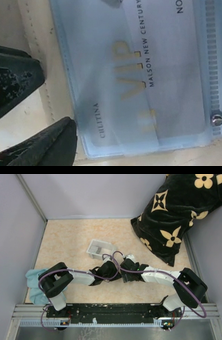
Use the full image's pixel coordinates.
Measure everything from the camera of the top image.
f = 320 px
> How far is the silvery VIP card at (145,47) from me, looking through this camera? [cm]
Somewhere near 15 centimetres.
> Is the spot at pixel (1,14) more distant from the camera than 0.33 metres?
No
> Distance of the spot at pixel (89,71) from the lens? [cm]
About 15 centimetres.
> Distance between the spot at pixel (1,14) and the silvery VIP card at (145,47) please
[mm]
Just about 65 millimetres.
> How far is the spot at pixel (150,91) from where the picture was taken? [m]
Approximately 0.15 metres.
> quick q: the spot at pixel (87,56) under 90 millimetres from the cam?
No
